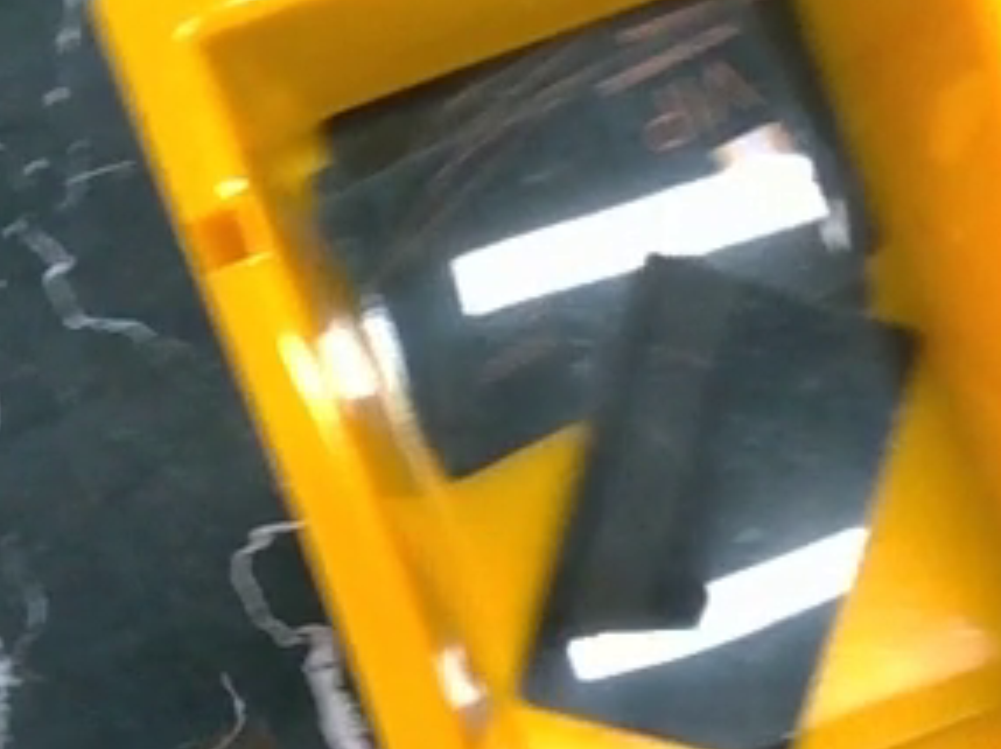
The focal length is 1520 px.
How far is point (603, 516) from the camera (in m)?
0.27
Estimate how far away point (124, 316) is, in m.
0.27
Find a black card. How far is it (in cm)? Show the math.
Pixel: (754, 376)
Edges: (658, 735), (780, 289)
Size in pixels = √((780 - 658)² + (735 - 289)²) = 462 px
Physical size ≈ 8.4 cm
Depth = focal length × physical size / size in pixels = 1520 × 8.4 / 462 = 27.6 cm
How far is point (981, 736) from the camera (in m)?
0.28
